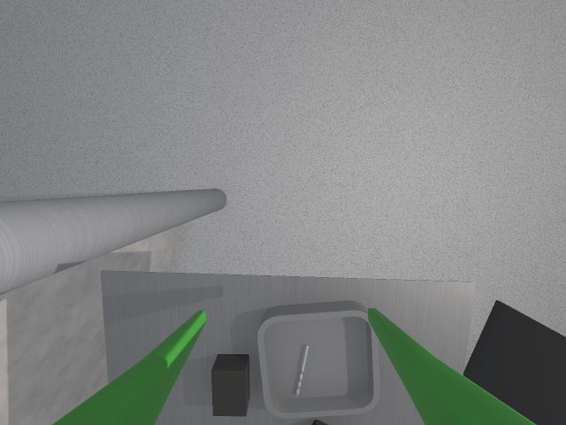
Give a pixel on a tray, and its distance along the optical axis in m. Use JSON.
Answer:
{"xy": [327, 363], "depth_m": 0.214}

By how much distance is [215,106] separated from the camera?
0.91 m

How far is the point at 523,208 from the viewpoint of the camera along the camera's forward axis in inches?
37.17

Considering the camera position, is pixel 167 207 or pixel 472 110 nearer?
pixel 167 207

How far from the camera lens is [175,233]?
0.94m

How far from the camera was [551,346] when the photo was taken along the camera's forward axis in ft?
2.54

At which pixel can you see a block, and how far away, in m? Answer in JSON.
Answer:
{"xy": [230, 385], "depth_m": 0.200}

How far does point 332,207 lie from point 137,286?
0.82 metres

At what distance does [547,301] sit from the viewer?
3.250ft

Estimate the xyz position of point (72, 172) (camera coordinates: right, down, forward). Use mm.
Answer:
(-865, -165, 948)

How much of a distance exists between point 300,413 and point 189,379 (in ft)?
0.35

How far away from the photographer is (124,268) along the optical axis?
0.66 metres

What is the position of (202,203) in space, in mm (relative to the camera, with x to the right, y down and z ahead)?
(-235, -27, 680)

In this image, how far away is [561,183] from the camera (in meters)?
0.93

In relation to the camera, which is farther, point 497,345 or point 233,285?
point 497,345

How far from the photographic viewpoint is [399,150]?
923mm

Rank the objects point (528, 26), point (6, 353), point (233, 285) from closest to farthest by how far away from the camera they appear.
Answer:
point (233, 285) < point (6, 353) < point (528, 26)

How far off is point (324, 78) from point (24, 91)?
46.47 inches

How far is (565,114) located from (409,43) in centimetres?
67.3
